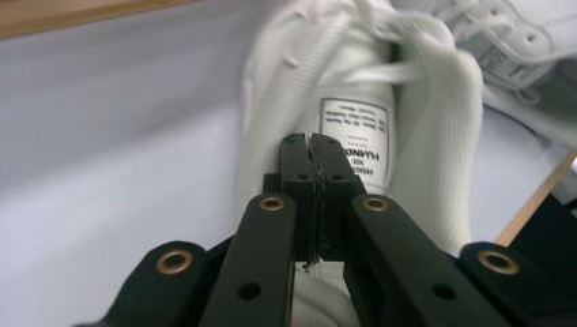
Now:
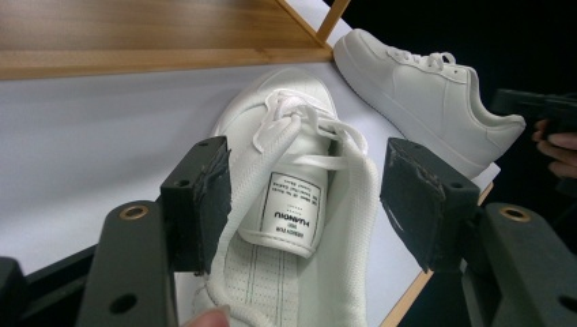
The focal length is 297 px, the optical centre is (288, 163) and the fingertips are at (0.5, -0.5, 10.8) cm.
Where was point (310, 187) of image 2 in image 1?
[374, 110]
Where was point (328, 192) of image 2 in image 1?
[397, 114]
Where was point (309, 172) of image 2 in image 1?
[369, 91]
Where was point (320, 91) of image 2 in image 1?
out of view
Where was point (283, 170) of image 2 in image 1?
[335, 94]
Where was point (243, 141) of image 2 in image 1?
[275, 62]
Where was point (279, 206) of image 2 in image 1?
[338, 139]
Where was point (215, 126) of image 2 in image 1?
[246, 58]
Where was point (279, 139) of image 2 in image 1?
[321, 43]
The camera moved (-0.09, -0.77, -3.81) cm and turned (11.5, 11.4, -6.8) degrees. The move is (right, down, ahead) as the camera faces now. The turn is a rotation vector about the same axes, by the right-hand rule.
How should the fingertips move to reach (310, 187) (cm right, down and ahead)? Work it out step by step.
In image 1: (374, 110)
Lens distortion: small
With the camera's turn undone = (374, 110) rotated by (-11.5, -11.4, 6.8) degrees = (314, 178)
Parallax in y = 178 - 187 = -9 px, too small to triangulate
Depth ≈ 18.2 cm
Right of the camera = (x - centre x) · depth / focal length = (310 - 288) · 18.2 / 297 = 1.3 cm
Down from the camera = (y - centre y) · depth / focal length = (187 - 163) · 18.2 / 297 = 1.5 cm
From the fingertips = (right, down, depth) - fingertips = (1.3, 1.5, 18.2) - (0.5, -0.5, 10.8) = (0.8, 2.0, 7.4) cm
Between the fingers? no
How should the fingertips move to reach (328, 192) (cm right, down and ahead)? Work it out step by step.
In image 1: (397, 114)
Lens distortion: small
With the camera's turn undone = (397, 114) rotated by (-11.5, -11.4, 6.8) degrees = (334, 184)
Parallax in y = 184 - 192 = -8 px, too small to triangulate
Depth ≈ 19.4 cm
Right of the camera = (x - centre x) · depth / focal length = (328 - 288) · 19.4 / 297 = 2.6 cm
Down from the camera = (y - centre y) · depth / focal length = (192 - 163) · 19.4 / 297 = 1.9 cm
From the fingertips = (right, down, depth) - fingertips = (2.6, 1.9, 19.4) - (0.5, -0.5, 10.8) = (2.1, 2.4, 8.6) cm
Between the fingers? no
